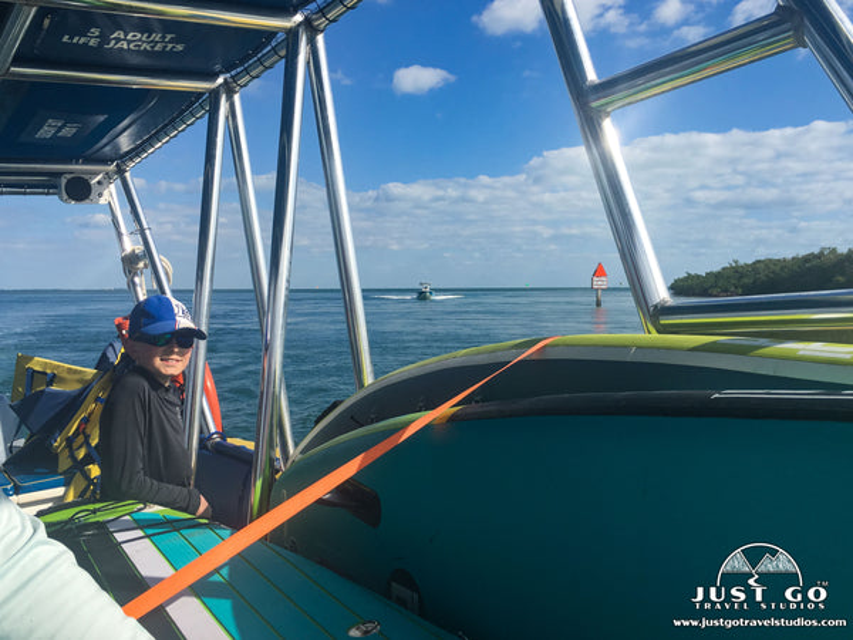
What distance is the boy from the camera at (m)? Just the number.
2.07

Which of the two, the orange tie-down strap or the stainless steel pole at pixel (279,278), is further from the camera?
stainless steel pole

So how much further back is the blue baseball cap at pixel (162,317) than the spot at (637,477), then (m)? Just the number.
0.94

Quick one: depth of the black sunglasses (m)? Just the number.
2.11

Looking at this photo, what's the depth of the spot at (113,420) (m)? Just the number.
1.96

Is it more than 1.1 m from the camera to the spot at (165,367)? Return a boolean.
true

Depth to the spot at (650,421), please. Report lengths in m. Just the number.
1.17

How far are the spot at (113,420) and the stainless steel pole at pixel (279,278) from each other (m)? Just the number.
0.57

